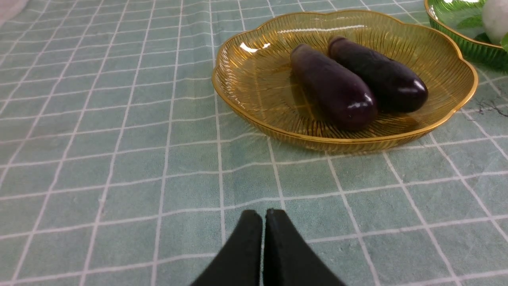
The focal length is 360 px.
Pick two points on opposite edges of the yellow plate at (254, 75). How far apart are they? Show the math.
Actual span ≈ 23.6 cm
Opposite edges: (212, 81), (477, 81)
Apparent span = 477 - 212 = 265 px
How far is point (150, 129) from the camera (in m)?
0.356
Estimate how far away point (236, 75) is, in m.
0.392
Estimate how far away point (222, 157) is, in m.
0.320
